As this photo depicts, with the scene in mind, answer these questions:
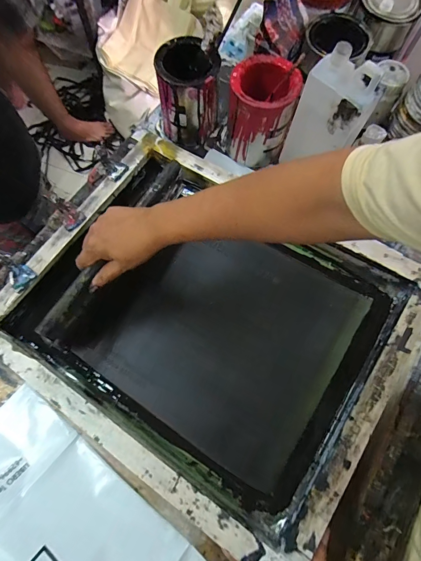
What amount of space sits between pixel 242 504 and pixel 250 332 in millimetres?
234

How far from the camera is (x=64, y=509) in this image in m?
0.46

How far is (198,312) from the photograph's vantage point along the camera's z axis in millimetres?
535

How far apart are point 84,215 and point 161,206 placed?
0.696 ft

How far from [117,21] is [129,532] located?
6.107 feet

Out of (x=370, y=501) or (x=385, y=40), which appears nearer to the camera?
(x=370, y=501)

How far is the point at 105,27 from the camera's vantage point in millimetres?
1467

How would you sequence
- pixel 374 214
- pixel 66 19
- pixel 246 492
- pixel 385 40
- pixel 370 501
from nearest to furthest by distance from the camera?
pixel 374 214, pixel 246 492, pixel 370 501, pixel 385 40, pixel 66 19

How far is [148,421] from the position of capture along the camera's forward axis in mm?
476

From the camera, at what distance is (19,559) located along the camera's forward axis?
0.43m

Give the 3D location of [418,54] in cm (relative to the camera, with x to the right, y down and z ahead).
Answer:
(38.6, -42.0, 61.6)

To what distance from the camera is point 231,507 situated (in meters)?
0.43

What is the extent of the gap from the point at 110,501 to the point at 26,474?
128 mm

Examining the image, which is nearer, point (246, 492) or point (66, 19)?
point (246, 492)

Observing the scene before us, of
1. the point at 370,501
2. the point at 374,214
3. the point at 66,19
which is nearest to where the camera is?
the point at 374,214

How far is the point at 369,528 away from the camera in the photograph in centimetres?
47.2

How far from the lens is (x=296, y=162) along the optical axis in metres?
0.33

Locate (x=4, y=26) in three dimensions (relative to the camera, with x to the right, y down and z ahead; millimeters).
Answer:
(-723, -892, 1165)

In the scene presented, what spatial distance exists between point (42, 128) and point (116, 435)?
1731 mm

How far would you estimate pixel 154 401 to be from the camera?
1.596 ft

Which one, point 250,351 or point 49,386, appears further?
point 250,351

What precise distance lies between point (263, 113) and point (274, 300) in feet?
0.96

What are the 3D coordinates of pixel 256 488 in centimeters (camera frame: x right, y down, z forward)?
(6.1, 27.6, 44.1)
